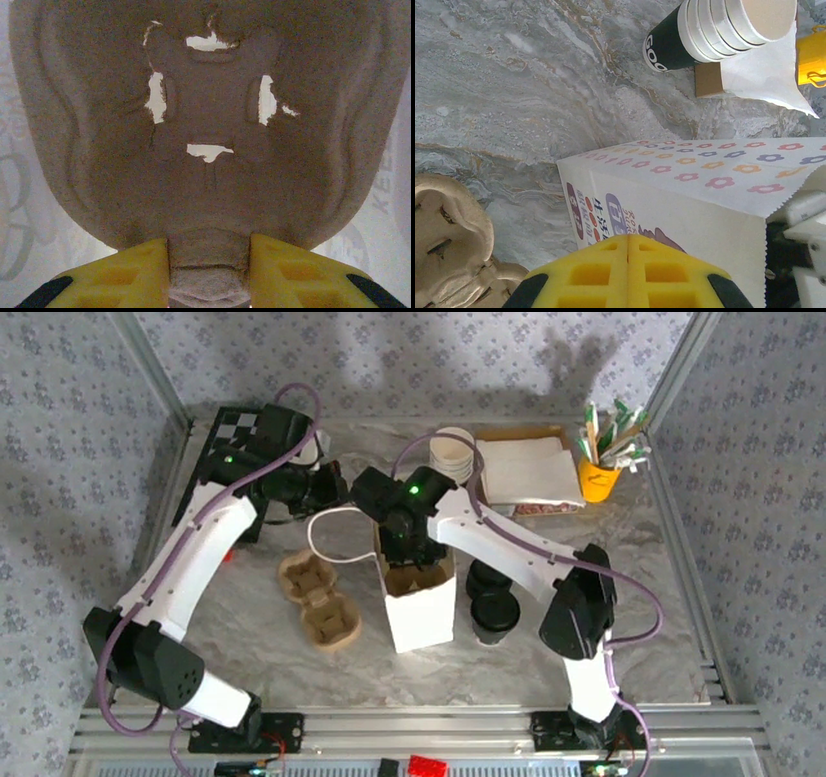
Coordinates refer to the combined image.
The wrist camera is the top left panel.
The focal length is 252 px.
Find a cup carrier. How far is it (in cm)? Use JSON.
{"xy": [204, 118], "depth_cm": 10.7}
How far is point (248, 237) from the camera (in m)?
0.086
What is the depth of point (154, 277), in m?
0.068
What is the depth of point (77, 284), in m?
0.061
